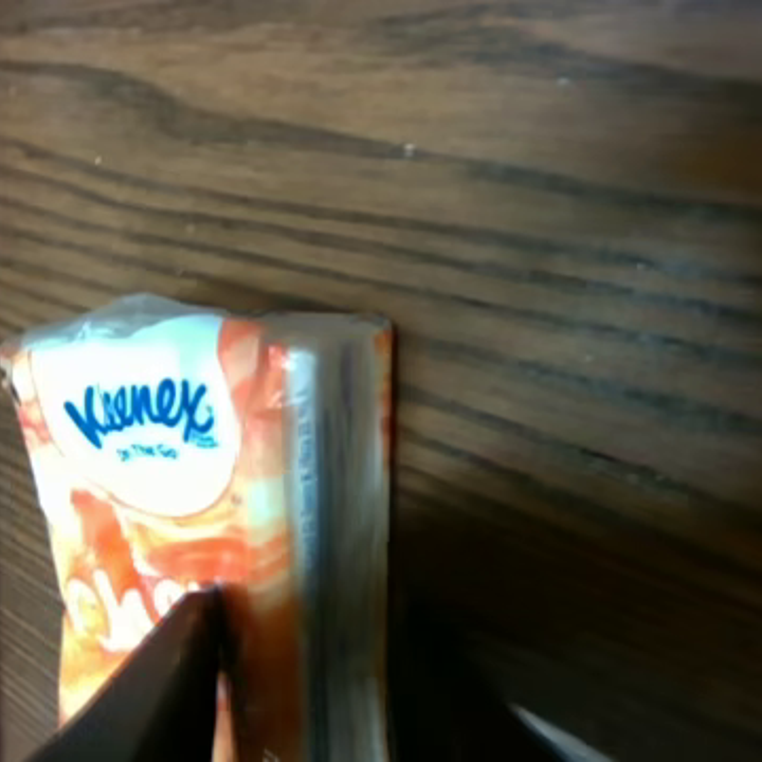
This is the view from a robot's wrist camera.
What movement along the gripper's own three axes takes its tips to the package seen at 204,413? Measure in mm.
About 12 millimetres to the left, 33 millimetres up and 2 millimetres forward.
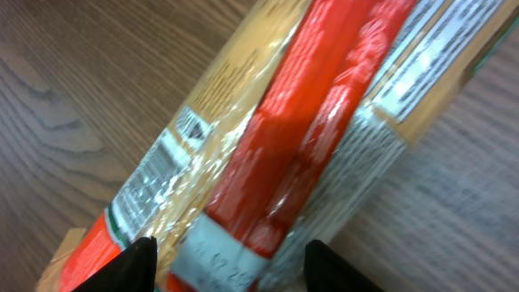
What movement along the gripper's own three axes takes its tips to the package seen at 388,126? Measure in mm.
About 50 millimetres to the right, 39 millimetres up and 15 millimetres forward.
